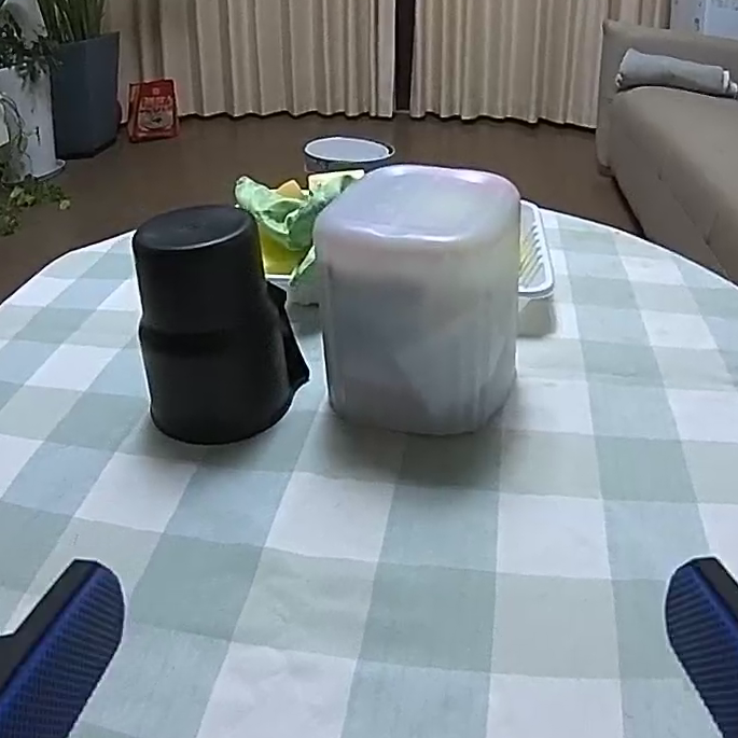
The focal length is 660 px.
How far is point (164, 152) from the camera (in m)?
2.547
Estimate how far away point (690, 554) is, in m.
0.289
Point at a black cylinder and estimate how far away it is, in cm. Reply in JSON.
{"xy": [225, 364], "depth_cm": 34.2}
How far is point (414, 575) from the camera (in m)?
0.285
